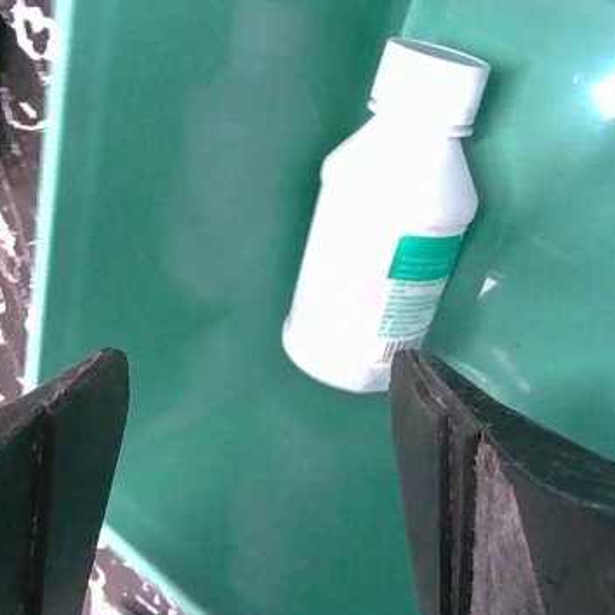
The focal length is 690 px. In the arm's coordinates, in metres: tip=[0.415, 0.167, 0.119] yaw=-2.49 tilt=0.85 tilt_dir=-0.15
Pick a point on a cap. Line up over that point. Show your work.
Cap: at (429, 82)
Going straight down, the gripper lands at: (384, 296)
Offset right in the image ~ 0.007 m
Offset up in the image ~ 0.057 m
Image right, in the arm's axes = (cos(yaw), sin(yaw)) = (cos(-2.49), sin(-2.49)) = (-0.795, -0.606)
Image up, in the arm's axes = (-sin(yaw), cos(yaw)) = (0.606, -0.795)
Move = offset right * image right + offset up * image up = 0.007 * (-0.795, -0.606) + 0.057 * (0.606, -0.795) = (0.029, -0.050) m
Goal = tip + move = (0.415, 0.167) + (0.029, -0.050) = (0.444, 0.117) m
Length of the move = sqrt(0.029**2 + (-0.050)**2) = 0.058 m
Lined up to begin with (within 0.02 m)? 0.058 >= 0.02, so no
